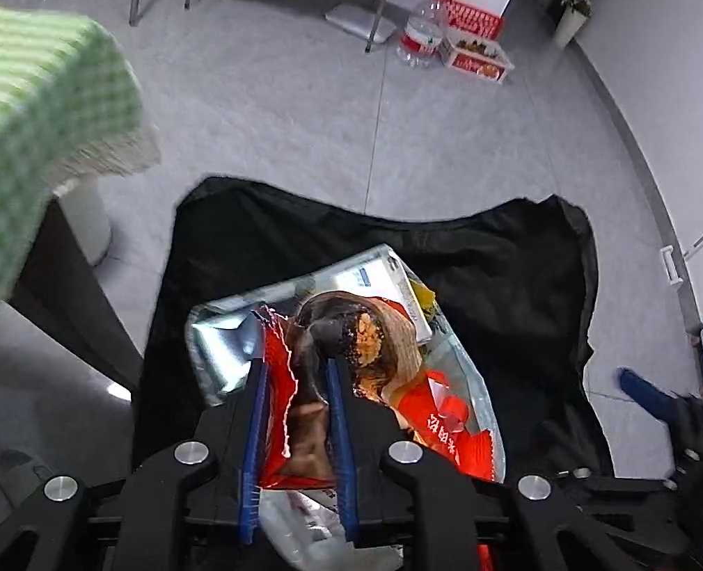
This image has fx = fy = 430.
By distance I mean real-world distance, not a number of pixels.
range the spot at pixel (x=591, y=380) to the spot at pixel (x=411, y=517): 52.5 inches
the spot at pixel (x=329, y=250) distance from lens: 19.3 inches
the spot at pixel (x=70, y=418) camera range: 27.1 inches
viewer distance to the spot at pixel (x=591, y=380): 45.2 inches
range to the spot at pixel (x=352, y=434): 3.3 inches
camera depth of the spot at pixel (x=411, y=517): 2.5 inches
range to the spot at pixel (x=340, y=42): 62.1 inches
